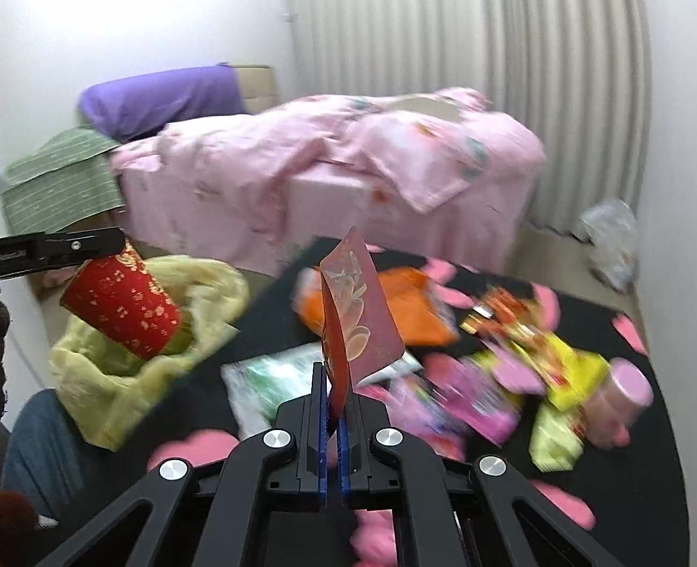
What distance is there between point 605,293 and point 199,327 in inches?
68.99

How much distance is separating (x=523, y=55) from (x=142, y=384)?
237.6cm

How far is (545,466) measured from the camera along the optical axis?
19.2 centimetres

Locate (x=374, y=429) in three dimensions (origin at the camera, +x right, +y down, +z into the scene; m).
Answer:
(0.008, 0.041, 0.087)

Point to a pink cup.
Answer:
(622, 397)

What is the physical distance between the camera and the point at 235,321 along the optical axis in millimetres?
345

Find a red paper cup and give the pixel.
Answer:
[123,306]

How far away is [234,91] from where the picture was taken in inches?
79.06

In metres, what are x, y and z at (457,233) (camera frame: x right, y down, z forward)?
(0.185, -0.085, 0.537)

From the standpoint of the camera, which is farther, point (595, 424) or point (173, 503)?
point (595, 424)

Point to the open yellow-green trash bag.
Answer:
[149, 376]

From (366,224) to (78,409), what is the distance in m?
0.550

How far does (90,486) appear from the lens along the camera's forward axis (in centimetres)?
16.2

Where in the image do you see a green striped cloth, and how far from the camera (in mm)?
(58, 182), 1105 mm

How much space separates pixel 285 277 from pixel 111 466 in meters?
0.307

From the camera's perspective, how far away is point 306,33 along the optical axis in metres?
2.280

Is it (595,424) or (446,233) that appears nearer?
(595,424)

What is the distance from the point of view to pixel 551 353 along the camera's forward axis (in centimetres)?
28.5

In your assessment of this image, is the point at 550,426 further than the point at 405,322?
No

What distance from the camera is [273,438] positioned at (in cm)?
7.5

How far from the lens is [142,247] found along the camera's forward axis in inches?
56.82

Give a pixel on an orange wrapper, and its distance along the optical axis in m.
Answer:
[412, 306], 0.319 m

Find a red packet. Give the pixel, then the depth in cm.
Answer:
(361,317), 12.6 cm
